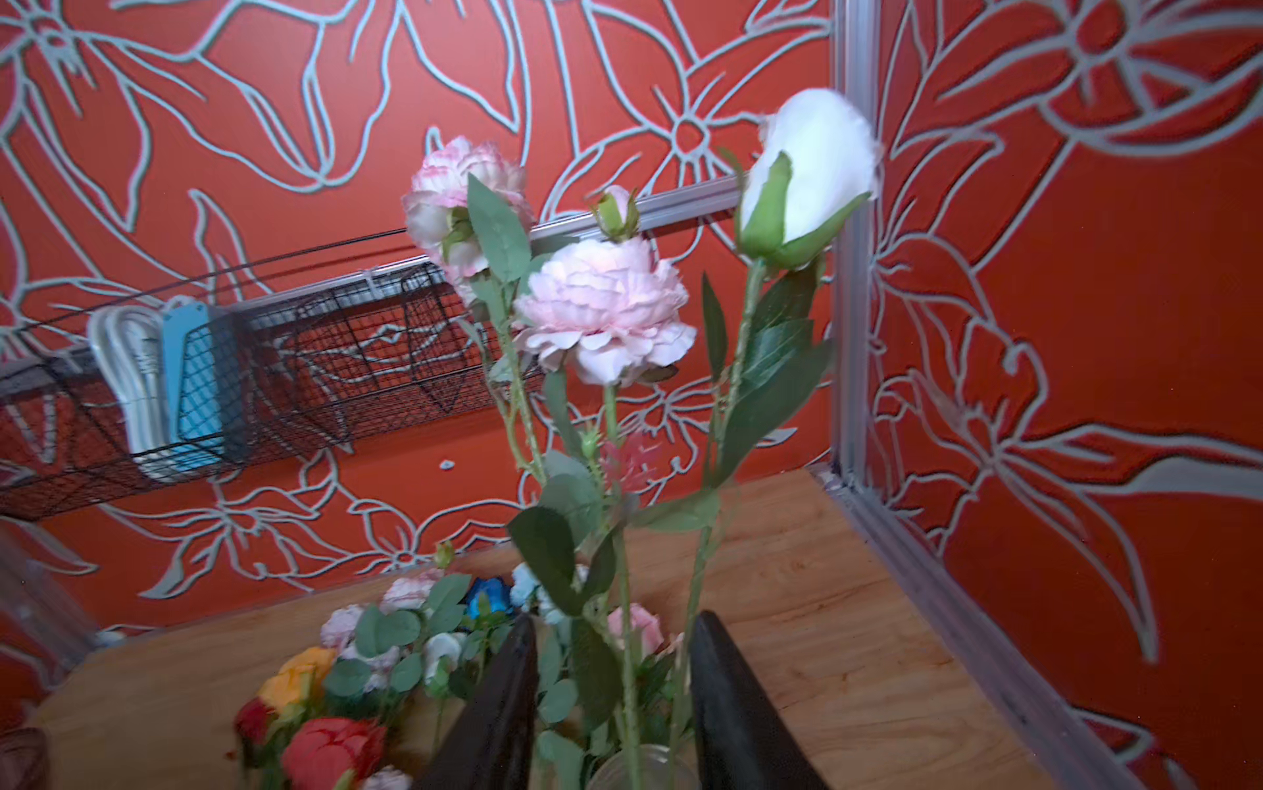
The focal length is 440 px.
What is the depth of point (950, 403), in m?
0.458
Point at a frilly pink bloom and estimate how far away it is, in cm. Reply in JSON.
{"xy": [598, 311], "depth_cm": 17.6}
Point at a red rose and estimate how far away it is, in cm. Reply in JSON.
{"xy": [335, 747], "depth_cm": 36.8}
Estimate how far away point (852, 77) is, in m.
0.467
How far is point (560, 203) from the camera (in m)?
0.510
